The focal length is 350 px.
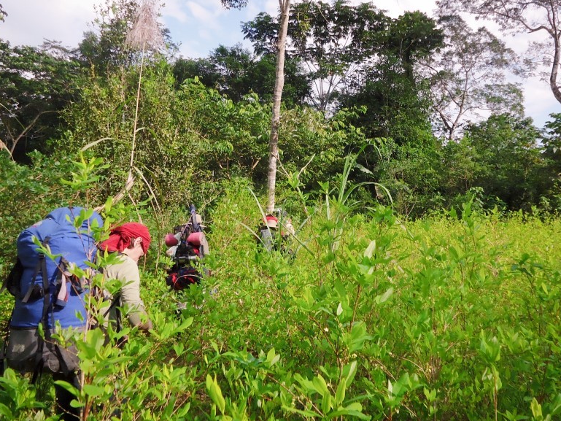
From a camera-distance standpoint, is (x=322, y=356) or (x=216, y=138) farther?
(x=216, y=138)

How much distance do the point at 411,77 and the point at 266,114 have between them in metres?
7.46

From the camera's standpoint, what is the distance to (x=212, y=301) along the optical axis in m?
1.76

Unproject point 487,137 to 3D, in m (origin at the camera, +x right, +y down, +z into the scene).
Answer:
(7.87, -2.77, 12.85)

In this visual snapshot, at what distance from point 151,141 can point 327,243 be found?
6938mm

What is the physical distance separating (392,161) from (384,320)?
10.0 m

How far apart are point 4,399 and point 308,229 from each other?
2.24 m

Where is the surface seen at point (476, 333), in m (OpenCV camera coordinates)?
(0.90, 0.56, 1.60)

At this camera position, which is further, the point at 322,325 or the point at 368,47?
the point at 368,47

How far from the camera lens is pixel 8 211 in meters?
3.69

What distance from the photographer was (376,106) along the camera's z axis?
42.8ft

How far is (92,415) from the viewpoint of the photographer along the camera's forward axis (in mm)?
986

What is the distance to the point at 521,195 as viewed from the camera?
9.82 meters

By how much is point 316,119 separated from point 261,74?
6.03 metres

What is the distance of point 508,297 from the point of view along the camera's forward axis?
2.43 metres

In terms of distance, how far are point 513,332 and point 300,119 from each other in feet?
28.7

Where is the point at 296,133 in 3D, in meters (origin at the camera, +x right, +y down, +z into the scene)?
(0.47, -2.14, 9.68)

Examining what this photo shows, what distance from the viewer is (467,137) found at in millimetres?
12321

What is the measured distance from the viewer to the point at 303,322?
1511mm

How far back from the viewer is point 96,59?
17.2m

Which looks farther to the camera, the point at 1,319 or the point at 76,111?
the point at 76,111

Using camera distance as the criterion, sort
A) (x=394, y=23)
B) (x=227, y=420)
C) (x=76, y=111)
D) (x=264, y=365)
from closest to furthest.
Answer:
(x=227, y=420), (x=264, y=365), (x=76, y=111), (x=394, y=23)

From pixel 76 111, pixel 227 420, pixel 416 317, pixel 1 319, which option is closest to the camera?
pixel 227 420
